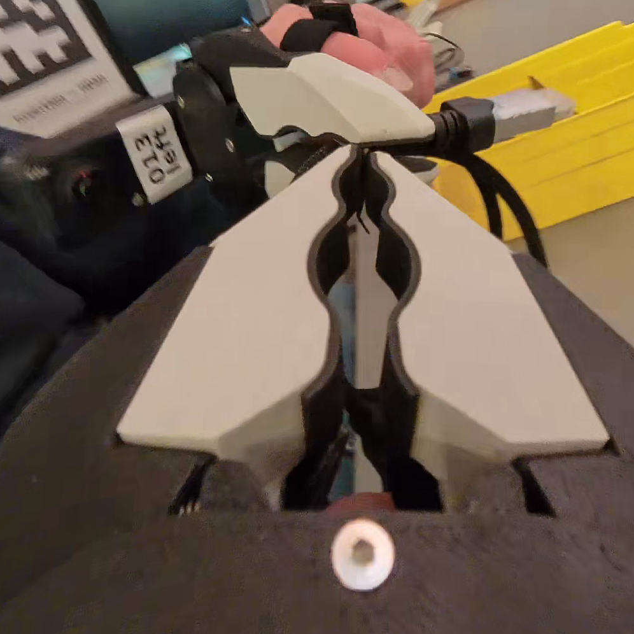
Q1. Which is further into the scene, the spot at <165, 2> or the spot at <629, 565>? Reply in plain English.
A1. That would be the spot at <165, 2>.

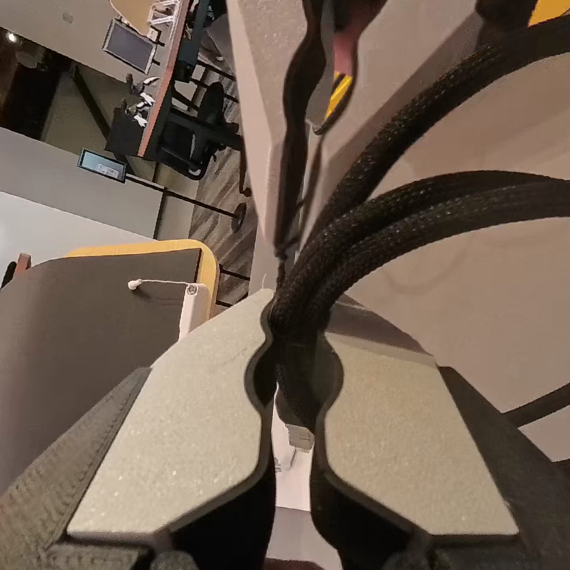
Q2. Which is further into the scene, the spot at <213, 181> or the spot at <220, 478>? Reply in plain English.
A2. That would be the spot at <213, 181>.

